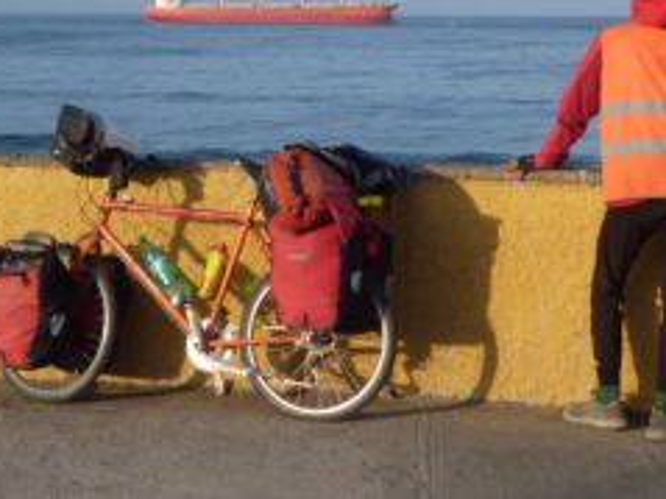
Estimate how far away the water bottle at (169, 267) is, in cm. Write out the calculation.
Edges: (139, 239), (193, 303)
Actual size ≈ 31.4 cm
Size in pixels = √((193 - 139)² + (303 - 239)²) = 84 px
Focal length ≈ 1550 px
Distance from the camera = focal length × actual size / size in pixels = 1550 × 31.4 / 84 = 579.4 cm
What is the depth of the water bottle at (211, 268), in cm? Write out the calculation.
Edges: (220, 243), (207, 299)
Actual size ≈ 21.6 cm
Size in pixels = √((220 - 207)² + (299 - 243)²) = 57 px
Distance from the camera = focal length × actual size / size in pixels = 1550 × 21.6 / 57 = 587.4 cm
